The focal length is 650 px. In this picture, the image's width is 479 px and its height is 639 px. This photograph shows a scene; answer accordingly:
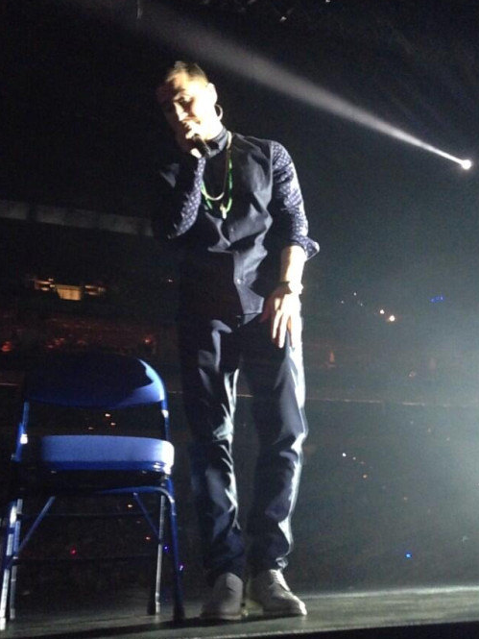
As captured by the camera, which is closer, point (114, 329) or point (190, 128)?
point (190, 128)

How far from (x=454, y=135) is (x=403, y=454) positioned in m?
2.16

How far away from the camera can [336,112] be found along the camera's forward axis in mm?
4112

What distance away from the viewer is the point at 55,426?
308cm

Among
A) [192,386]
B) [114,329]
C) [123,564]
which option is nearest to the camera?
[192,386]

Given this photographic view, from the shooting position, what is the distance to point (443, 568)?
9.88 ft

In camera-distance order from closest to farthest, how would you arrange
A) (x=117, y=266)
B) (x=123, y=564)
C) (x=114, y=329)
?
(x=123, y=564), (x=114, y=329), (x=117, y=266)

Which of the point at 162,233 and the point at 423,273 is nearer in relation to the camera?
the point at 162,233

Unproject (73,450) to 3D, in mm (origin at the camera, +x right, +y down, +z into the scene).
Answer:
(-413, 325, 1629)

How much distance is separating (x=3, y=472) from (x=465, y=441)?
8.44 feet

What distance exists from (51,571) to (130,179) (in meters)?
2.51

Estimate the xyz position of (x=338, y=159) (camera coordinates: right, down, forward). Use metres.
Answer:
(0.68, -1.09, 4.46)

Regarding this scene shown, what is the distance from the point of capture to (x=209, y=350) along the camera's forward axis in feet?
5.72

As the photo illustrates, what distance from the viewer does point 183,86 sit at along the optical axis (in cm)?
175

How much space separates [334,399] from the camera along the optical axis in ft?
11.6

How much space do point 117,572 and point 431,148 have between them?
3311mm

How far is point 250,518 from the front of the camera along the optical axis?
1.68 meters

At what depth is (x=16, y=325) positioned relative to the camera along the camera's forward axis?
10.4 ft

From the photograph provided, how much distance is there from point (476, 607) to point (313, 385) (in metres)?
2.03

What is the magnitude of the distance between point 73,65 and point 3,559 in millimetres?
2857

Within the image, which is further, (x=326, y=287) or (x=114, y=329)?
(x=326, y=287)

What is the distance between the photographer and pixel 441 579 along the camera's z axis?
2.73 meters

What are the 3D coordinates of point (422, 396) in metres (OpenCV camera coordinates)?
(1.06, 0.44, 3.77)
